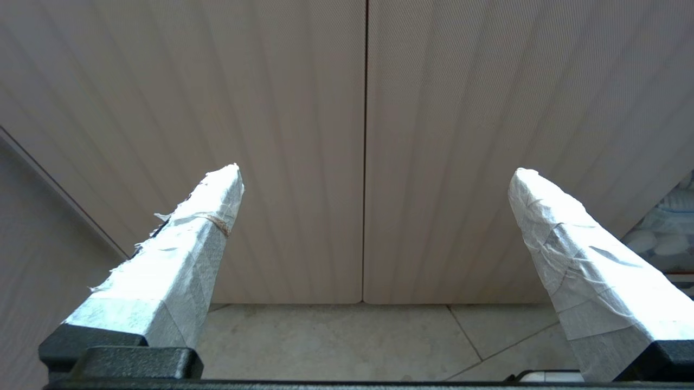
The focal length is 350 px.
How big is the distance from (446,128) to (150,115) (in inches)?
13.10

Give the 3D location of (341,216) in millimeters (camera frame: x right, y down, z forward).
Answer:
(-10, 26, 533)

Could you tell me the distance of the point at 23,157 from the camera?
1.586 ft

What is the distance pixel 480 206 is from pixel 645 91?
22.4 cm

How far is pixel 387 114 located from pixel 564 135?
0.209 metres

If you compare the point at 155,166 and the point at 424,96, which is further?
the point at 155,166

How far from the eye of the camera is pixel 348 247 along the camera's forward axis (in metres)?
0.599

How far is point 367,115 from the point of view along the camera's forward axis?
1.272 feet

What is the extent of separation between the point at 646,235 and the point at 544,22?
600mm

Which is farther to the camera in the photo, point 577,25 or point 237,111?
point 237,111

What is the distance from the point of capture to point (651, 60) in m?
0.337

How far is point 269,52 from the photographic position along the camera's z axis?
33.4 cm

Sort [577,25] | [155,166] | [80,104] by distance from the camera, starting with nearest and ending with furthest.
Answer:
[577,25] → [80,104] → [155,166]

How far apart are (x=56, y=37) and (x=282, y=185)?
0.273m

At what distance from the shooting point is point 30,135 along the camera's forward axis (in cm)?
42.7

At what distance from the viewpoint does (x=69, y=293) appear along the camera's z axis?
572mm

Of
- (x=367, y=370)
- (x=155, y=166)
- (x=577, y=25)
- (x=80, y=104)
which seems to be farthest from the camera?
(x=367, y=370)

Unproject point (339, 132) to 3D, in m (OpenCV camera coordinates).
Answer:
(-0.009, -0.077, 0.407)

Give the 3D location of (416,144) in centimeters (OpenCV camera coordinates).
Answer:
(8.1, -6.5, 42.0)

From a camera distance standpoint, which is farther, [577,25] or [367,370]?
[367,370]

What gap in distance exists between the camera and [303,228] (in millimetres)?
560

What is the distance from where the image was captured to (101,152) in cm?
44.3

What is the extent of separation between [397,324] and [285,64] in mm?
642
